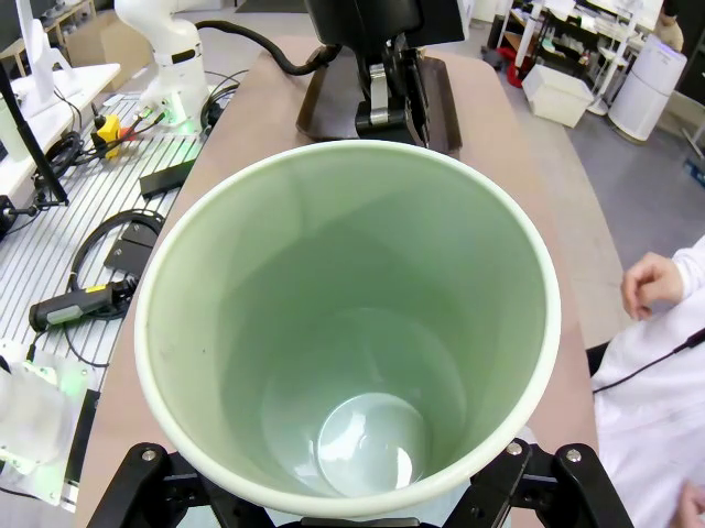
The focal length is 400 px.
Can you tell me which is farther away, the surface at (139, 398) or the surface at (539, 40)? The surface at (539, 40).
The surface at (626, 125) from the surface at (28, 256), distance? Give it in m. 3.54 m.
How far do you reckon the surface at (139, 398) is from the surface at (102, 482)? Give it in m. 0.11 m.
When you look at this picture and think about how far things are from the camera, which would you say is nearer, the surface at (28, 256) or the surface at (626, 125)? The surface at (28, 256).
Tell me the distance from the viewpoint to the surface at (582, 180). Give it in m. 2.10 m.
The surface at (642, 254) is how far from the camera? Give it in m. 1.80 m.
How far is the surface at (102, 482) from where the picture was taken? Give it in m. 0.33 m.
